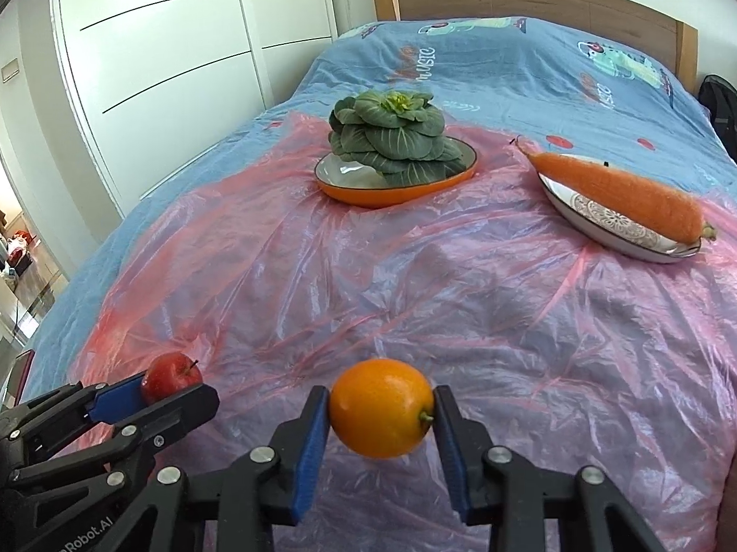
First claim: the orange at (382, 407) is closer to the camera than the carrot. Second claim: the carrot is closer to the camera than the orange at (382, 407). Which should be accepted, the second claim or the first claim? the first claim
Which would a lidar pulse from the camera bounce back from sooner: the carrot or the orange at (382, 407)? the orange
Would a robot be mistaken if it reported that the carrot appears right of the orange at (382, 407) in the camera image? no
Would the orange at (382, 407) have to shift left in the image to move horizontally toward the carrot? no
